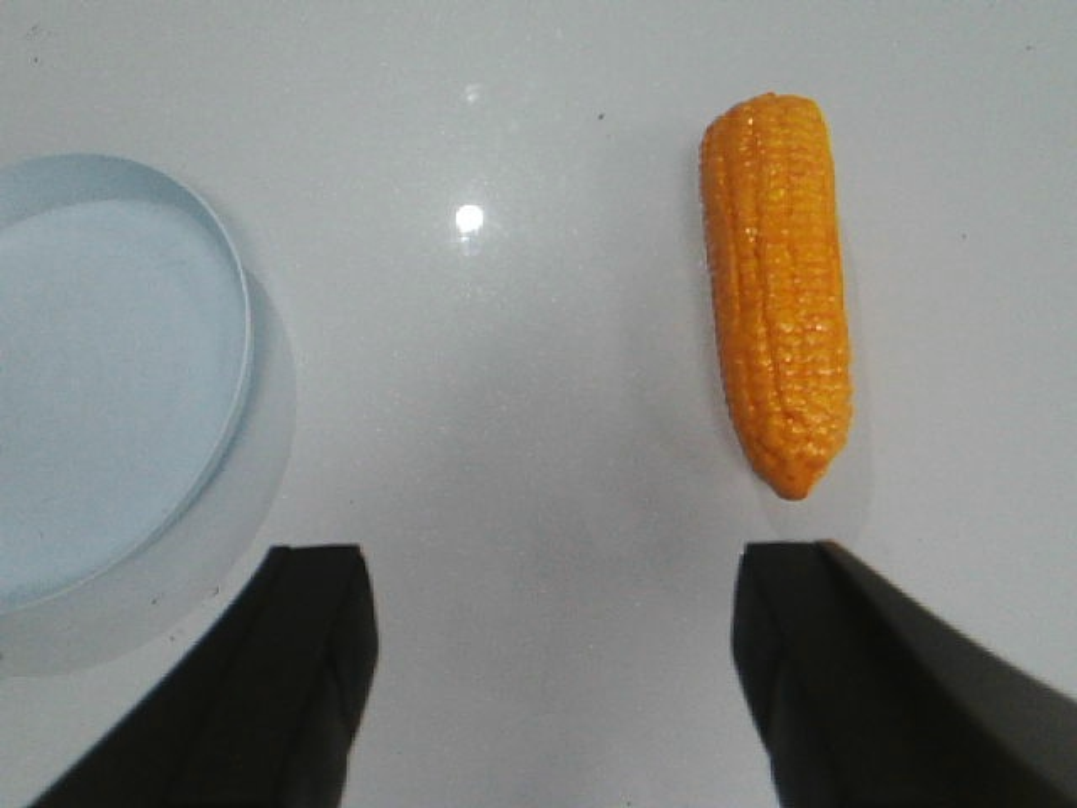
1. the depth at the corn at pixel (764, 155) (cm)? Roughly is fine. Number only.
27
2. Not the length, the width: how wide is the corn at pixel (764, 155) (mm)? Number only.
39
